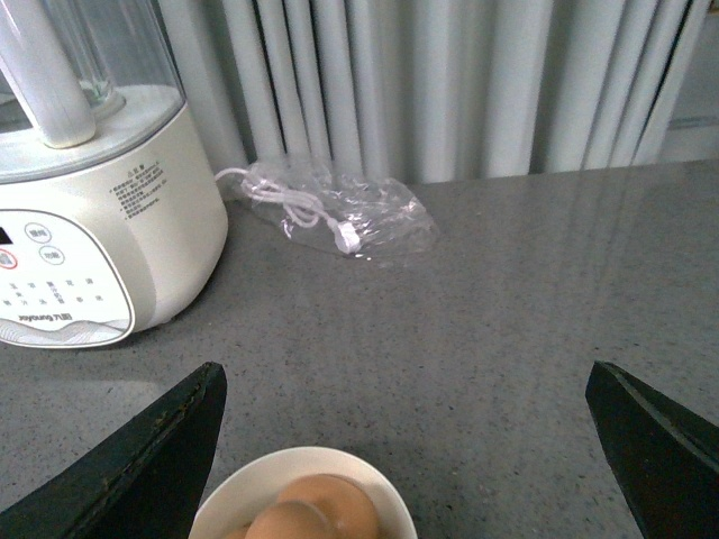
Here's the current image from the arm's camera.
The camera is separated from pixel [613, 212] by 50.4 centimeters.
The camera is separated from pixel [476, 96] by 55.0 centimeters.
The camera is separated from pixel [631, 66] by 50.4 centimeters.
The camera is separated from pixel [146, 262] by 35.4 centimeters.
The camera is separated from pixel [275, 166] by 55.2 centimeters.
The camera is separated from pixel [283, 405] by 33.7 centimeters.
